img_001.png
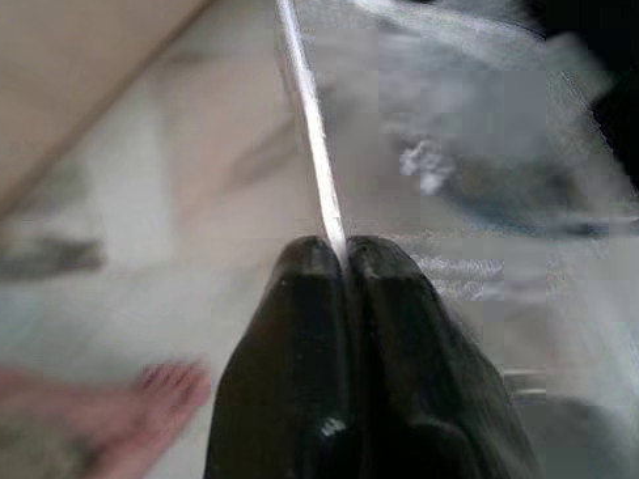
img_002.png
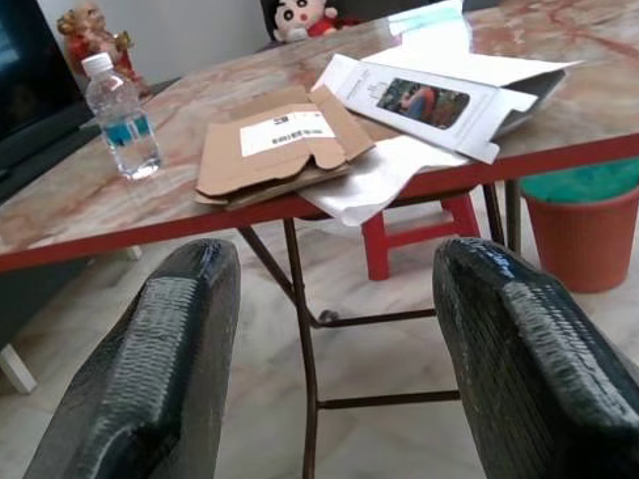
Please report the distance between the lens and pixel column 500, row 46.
64.5 cm.

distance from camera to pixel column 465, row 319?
Its depth is about 8.5 cm.

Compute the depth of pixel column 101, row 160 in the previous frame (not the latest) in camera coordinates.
I'd say 72.0 cm.

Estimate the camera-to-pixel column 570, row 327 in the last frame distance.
6.4 cm, roughly.

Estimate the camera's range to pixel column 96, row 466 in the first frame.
The depth is 58.4 cm.

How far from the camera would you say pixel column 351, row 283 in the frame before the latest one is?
Maybe 8.4 cm.

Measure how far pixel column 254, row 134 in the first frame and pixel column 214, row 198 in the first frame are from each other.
Around 9.7 cm, point to point.

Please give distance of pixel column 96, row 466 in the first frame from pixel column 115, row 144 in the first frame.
My estimate is 40.2 cm.

